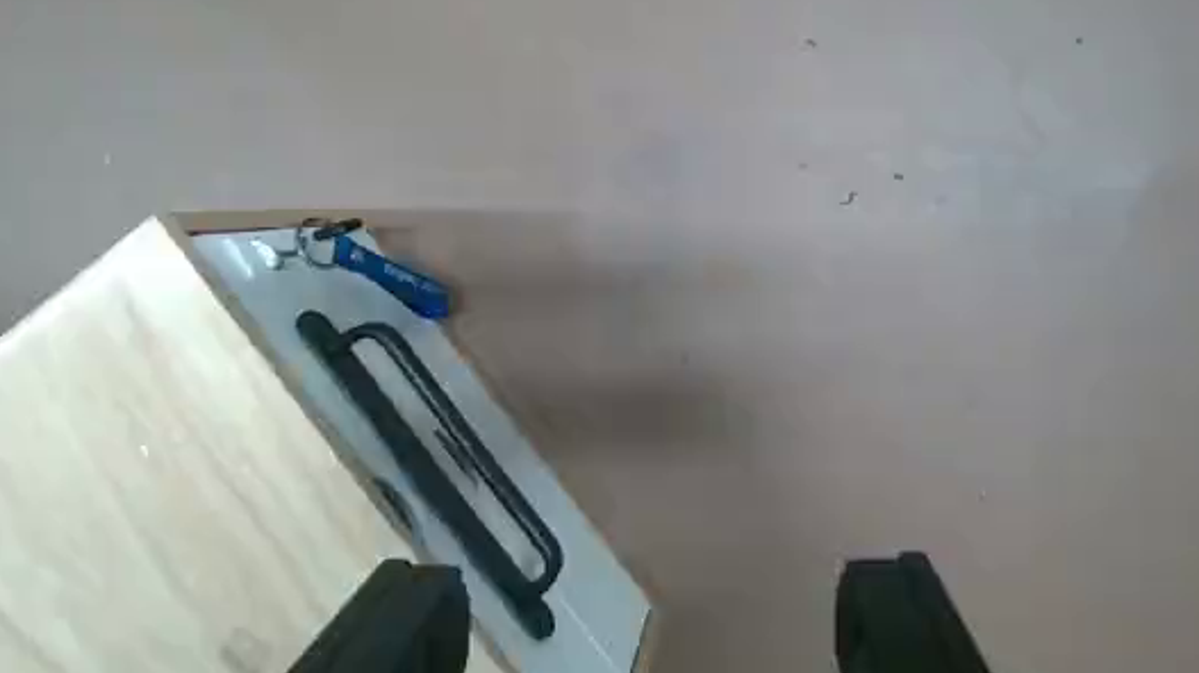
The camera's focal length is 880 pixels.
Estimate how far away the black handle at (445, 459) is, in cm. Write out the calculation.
True size ≈ 3.7 cm
Opposite edges: (414, 483), (476, 436)
Apparent size = √((476 − 414)² + (483 − 436)²) = 78 px
Depth = focal length × true size / apparent size = 880 × 3.7 / 78 = 41.7 cm
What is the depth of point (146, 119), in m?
0.598
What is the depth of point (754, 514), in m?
0.602
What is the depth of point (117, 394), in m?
0.393
